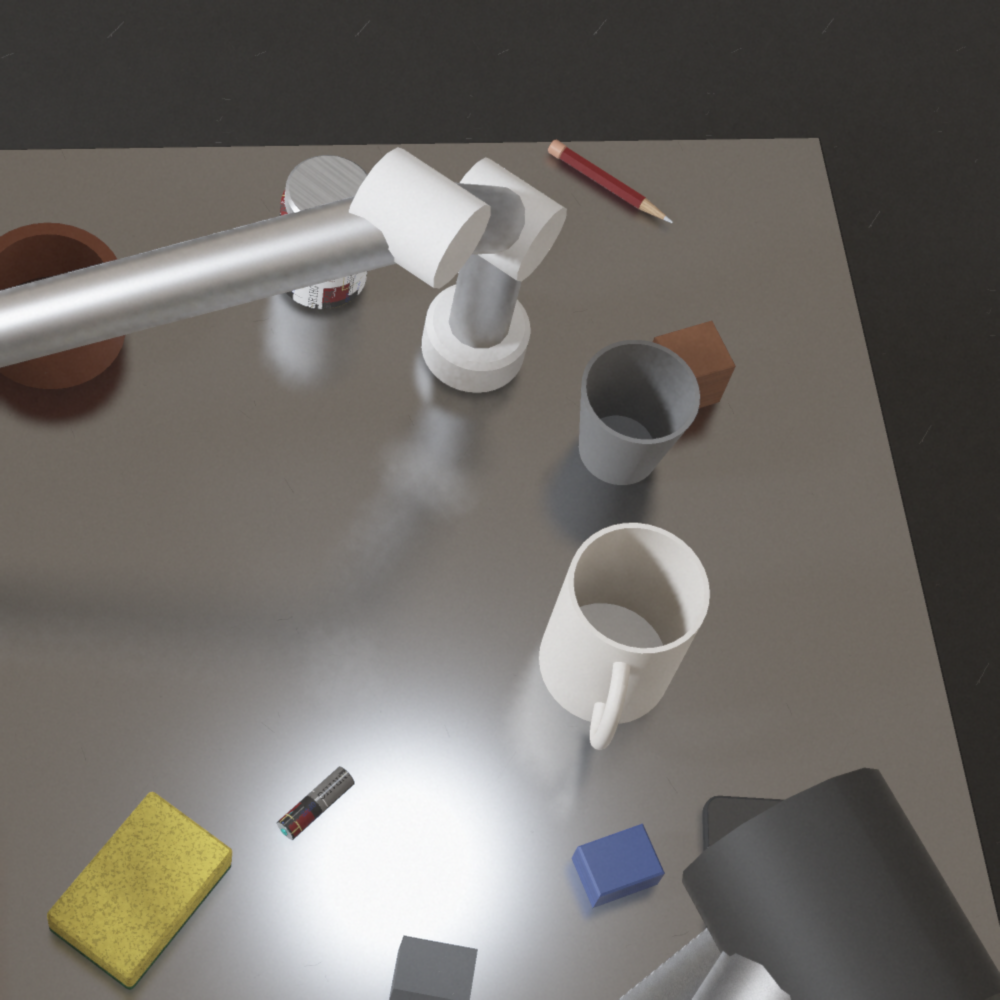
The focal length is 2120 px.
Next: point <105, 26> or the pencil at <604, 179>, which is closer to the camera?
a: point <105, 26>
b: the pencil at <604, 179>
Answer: b
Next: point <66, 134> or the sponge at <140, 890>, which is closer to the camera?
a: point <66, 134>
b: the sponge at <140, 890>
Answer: b
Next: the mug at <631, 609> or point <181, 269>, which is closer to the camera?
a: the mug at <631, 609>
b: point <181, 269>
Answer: b
